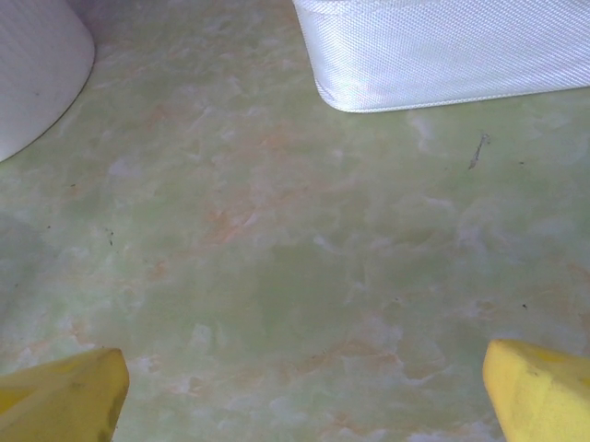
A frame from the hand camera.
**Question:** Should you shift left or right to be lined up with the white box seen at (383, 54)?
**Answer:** right

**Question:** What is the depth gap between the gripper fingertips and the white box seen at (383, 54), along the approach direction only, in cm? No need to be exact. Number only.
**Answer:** 15

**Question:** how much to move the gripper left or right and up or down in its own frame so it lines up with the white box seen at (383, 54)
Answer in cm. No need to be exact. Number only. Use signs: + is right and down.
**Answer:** (5, -7)

